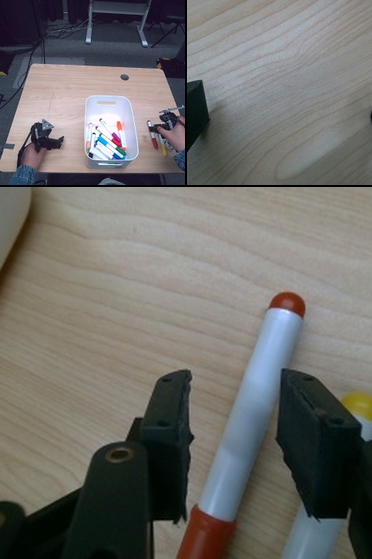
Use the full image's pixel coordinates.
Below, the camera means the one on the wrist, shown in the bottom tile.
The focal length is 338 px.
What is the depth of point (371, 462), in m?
0.065
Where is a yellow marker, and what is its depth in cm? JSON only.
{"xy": [360, 405], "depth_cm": 12.0}
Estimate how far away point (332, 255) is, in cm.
14.6
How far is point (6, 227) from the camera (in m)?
0.149
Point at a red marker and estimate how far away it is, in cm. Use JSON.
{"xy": [249, 412], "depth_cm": 12.8}
